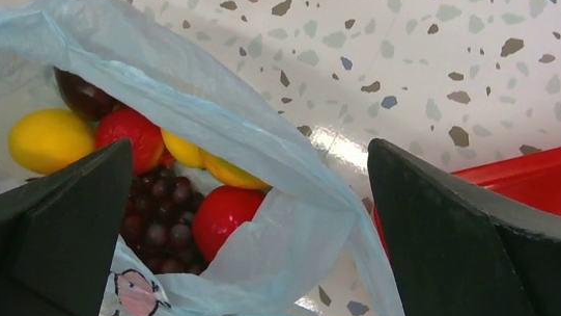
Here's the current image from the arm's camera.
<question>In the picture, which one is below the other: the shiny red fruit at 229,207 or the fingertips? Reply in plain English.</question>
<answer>In the picture, the shiny red fruit at 229,207 is below the fingertips.</answer>
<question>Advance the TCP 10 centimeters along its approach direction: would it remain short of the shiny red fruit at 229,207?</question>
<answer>No</answer>
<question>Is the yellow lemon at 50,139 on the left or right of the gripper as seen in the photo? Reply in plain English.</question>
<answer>Looks like left.</answer>
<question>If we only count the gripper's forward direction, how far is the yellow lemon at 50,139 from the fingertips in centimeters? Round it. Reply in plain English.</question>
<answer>13 centimeters more.</answer>
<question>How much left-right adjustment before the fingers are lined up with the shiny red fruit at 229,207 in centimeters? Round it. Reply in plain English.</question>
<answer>About 2 centimeters to the left.</answer>
